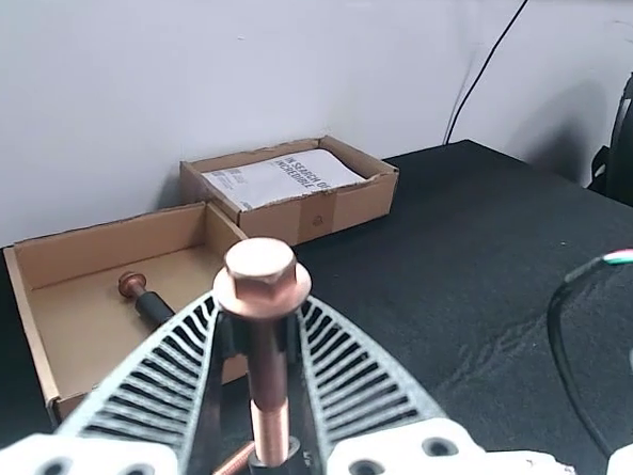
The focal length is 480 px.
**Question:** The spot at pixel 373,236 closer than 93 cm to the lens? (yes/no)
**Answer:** yes

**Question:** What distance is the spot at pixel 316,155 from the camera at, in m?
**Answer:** 0.600 m

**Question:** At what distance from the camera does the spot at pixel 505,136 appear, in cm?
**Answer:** 83.3 cm

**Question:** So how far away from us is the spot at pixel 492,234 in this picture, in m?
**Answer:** 0.612 m

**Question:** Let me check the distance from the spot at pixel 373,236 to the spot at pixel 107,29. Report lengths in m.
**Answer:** 0.328 m

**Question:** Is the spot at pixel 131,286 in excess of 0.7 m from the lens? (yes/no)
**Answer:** no

